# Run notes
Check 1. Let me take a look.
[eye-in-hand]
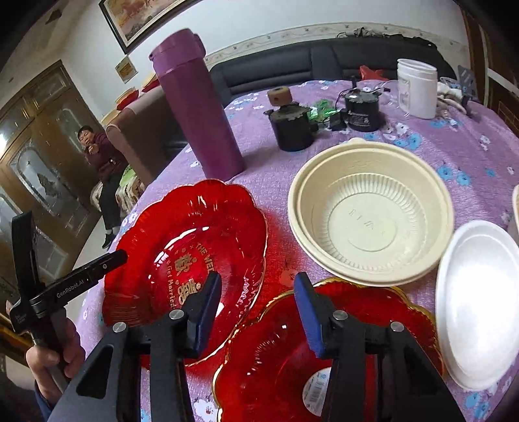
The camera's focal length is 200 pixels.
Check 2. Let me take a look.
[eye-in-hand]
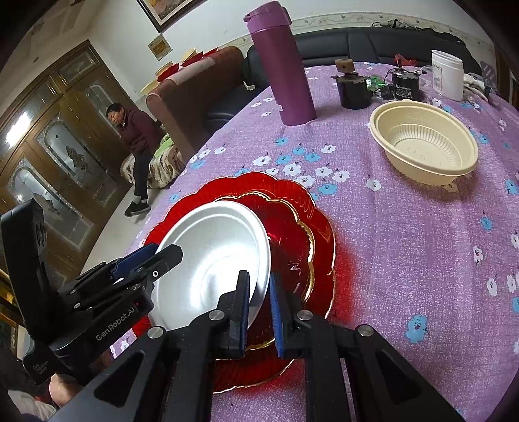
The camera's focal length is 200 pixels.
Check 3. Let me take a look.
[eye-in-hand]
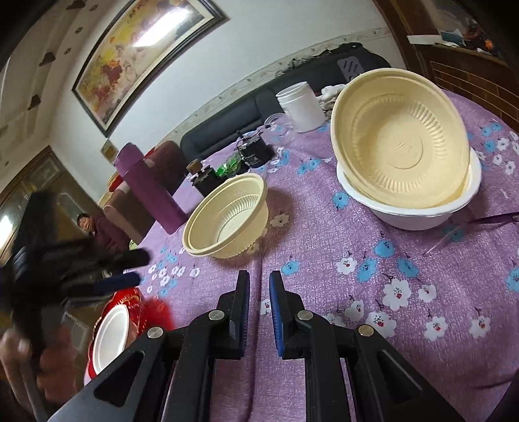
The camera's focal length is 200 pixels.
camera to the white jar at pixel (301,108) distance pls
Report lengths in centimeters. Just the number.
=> 38.0
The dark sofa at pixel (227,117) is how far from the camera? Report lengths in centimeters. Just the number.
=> 141.0
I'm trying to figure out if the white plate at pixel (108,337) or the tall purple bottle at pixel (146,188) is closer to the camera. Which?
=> white plate
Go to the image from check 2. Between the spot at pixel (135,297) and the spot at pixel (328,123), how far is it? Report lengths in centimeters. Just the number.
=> 33.6
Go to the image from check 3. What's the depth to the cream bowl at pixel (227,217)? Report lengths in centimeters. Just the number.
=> 34.1
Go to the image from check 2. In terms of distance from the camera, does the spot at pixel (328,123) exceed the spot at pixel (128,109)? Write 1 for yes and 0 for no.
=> 0
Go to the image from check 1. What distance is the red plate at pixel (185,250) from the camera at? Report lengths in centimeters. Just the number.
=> 22.9
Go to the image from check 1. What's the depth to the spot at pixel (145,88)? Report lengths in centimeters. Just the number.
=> 104.1
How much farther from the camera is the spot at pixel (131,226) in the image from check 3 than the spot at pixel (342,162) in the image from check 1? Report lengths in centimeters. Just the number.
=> 108.6
